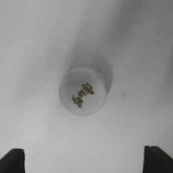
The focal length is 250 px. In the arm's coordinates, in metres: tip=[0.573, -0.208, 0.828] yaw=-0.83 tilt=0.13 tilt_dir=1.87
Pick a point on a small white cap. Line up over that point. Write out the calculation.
Small white cap: at (82, 90)
Going straight down, the gripper lands at: (91, 127)
Offset right in the picture: about -0.003 m
Offset up in the picture: about 0.029 m
Picture right, in the arm's axes = (cos(yaw), sin(yaw)) = (cos(-0.83), sin(-0.83)) = (0.675, -0.738)
Picture up, in the arm's axes = (-sin(yaw), cos(yaw)) = (0.738, 0.675)
Move = offset right * picture right + offset up * picture up = -0.003 * (0.675, -0.738) + 0.029 * (0.738, 0.675) = (0.019, 0.022) m
New position = tip + move = (0.573, -0.208) + (0.019, 0.022) = (0.592, -0.186) m
Distance to move = sqrt(0.019^2 + 0.022^2) = 0.029 m
Lined up to begin with (within 0.02 m)? 0.029 >= 0.02, so no
